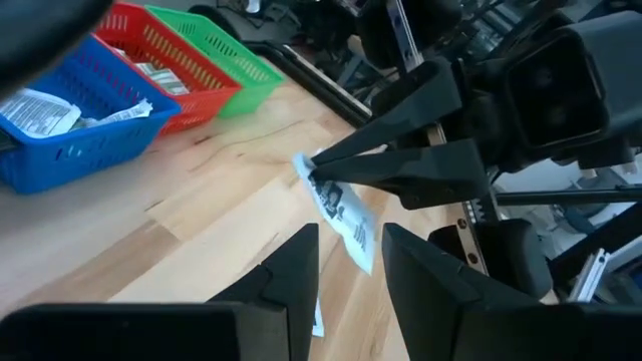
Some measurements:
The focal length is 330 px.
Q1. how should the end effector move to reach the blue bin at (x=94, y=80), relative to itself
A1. Left: 201 mm; up: 45 mm; forward: 183 mm

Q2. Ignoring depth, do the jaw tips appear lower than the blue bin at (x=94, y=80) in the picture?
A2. Yes

